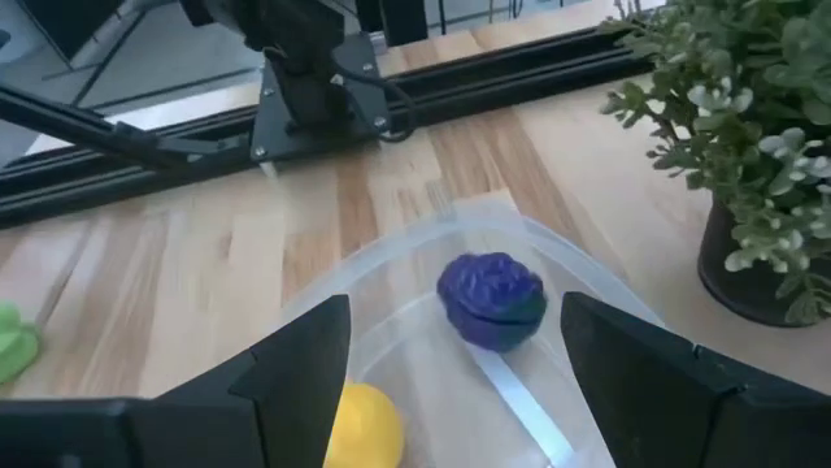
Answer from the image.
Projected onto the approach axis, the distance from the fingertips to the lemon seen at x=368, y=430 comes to 3.7 cm.
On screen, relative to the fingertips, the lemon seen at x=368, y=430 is lower.
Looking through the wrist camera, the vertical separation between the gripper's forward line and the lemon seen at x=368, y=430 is 7.9 cm down.
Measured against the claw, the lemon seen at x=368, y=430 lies left.
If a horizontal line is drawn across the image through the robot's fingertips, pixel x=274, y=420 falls below it.
